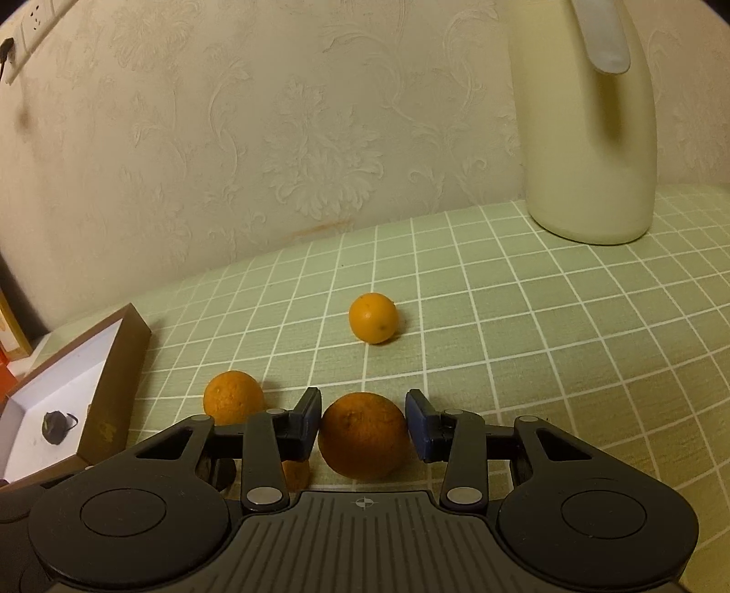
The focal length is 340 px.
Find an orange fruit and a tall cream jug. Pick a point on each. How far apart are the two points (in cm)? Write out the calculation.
Orange fruit: at (373, 314), depth ≈ 21.2 cm
Tall cream jug: at (584, 101), depth ≈ 16.4 cm
Difference in the image plane ≈ 20.6 cm
Depth difference = 21.2 - 16.4 = 4.8 cm
Distance = √(difference in the image plane² + depth difference²) = √(20.6² + 4.8²) = 21.2 cm
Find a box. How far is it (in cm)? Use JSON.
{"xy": [90, 379], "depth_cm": 30.9}
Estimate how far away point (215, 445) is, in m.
0.084
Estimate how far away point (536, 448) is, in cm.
7.1
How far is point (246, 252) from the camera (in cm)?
42.4
